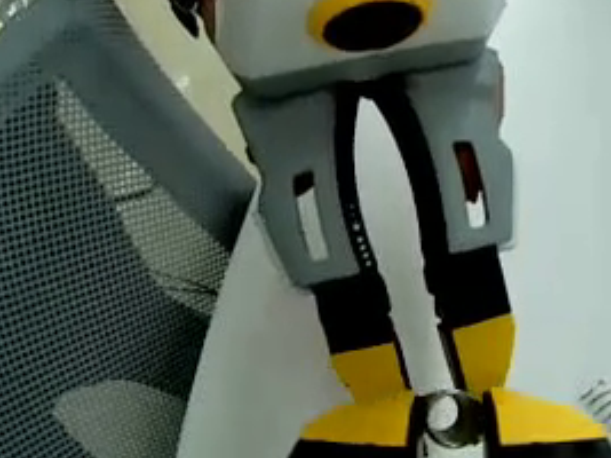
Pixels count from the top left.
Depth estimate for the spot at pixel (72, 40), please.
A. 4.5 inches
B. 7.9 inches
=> B
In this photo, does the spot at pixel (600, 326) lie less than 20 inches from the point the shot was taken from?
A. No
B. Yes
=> B
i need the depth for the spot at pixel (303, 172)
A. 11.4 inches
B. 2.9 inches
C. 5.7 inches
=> C
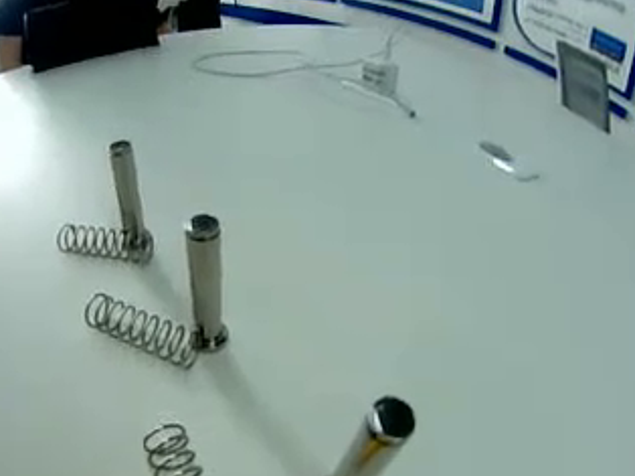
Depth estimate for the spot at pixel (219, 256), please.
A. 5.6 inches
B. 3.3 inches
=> A
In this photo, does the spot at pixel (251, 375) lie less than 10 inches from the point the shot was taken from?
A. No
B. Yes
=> B
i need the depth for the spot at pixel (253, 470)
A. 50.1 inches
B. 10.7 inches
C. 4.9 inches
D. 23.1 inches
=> C
